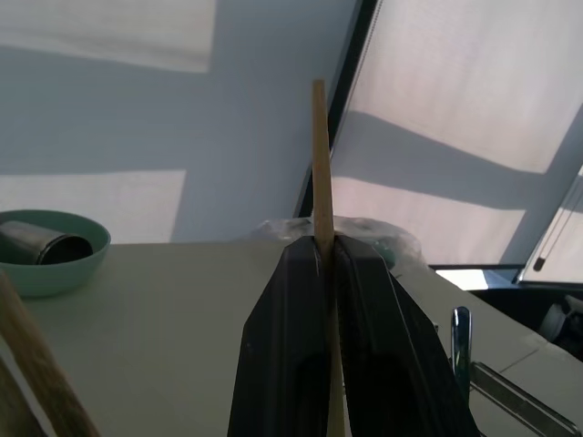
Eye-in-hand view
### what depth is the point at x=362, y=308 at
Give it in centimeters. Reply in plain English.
Roughly 6.6 centimetres from the viewpoint.

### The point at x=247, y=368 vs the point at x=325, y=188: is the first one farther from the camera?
no

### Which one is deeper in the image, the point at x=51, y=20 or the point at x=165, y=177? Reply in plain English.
That would be the point at x=165, y=177.

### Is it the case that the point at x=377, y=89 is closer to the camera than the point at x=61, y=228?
no

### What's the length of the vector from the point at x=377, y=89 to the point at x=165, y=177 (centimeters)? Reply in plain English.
My estimate is 55.5 centimetres.

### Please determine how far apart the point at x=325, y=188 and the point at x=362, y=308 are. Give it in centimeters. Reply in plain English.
Around 4.3 centimetres.

